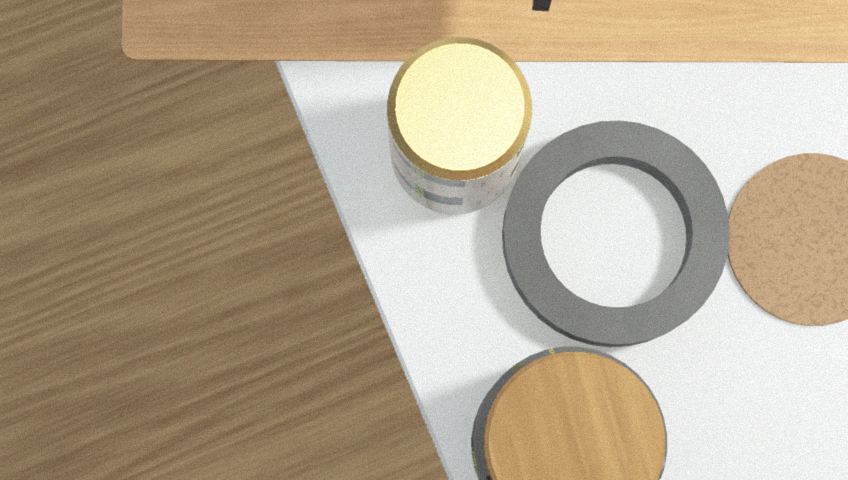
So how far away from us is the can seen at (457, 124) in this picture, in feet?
2.8 feet
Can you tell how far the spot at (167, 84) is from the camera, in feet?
6.0 feet
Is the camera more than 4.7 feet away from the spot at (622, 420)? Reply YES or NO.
NO
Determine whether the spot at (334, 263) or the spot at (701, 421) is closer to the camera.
The spot at (701, 421)
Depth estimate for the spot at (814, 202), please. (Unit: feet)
3.2 feet
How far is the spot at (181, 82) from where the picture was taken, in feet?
6.0 feet
